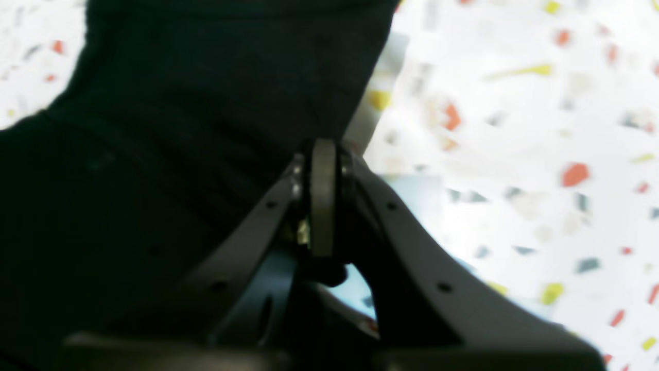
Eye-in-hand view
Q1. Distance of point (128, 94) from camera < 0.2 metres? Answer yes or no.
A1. Yes.

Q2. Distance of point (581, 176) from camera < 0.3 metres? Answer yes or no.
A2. Yes.

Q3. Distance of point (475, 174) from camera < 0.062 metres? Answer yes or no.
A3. No.

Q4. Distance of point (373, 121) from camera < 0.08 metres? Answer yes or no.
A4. No.

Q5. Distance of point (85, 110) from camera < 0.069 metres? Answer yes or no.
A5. No.

